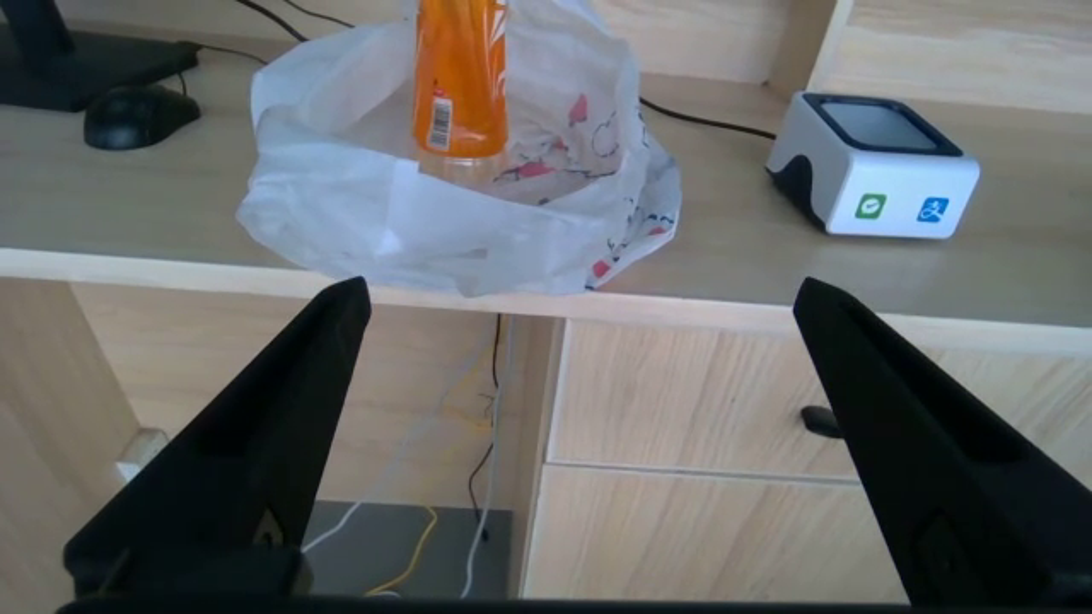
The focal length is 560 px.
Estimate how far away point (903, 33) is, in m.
0.68
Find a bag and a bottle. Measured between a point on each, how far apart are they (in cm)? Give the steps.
Bag: pixel (570, 248), depth ≈ 20.6 cm
Bottle: pixel (461, 111), depth ≈ 37.4 cm
Difference in the image plane ≈ 13.1 cm
Depth difference = 37.4 − 20.6 = 16.8 cm
Straight-line distance = √(difference in the image plane² + depth difference²) = √(13.1² + 16.8²) = 21.3 cm
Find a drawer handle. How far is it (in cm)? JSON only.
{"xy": [813, 415], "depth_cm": 36.2}
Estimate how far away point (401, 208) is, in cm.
19.5
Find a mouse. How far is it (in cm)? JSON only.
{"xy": [133, 116], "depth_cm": 40.1}
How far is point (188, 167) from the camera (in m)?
0.39
